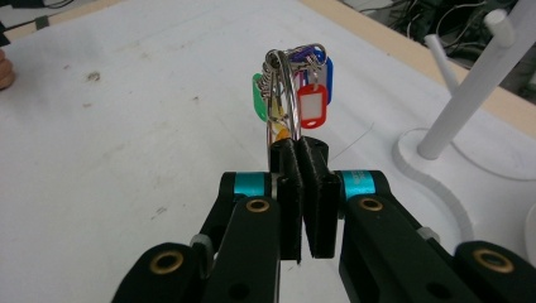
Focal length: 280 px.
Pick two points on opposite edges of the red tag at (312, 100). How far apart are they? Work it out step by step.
True size: about 3.1 cm
Edges: (312, 83), (312, 128)
Size in pixels = 128 - 83 = 45 px
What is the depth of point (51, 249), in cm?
23.4
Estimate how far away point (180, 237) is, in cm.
23.6
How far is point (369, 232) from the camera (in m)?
0.06
